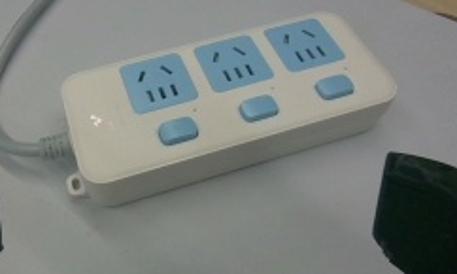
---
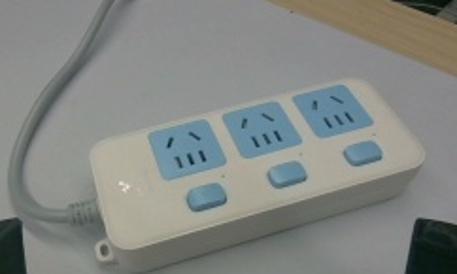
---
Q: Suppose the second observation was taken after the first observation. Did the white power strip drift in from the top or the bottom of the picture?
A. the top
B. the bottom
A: A. the top
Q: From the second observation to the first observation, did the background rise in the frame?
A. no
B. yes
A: B. yes
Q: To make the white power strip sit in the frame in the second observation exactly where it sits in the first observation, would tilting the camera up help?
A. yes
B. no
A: B. no
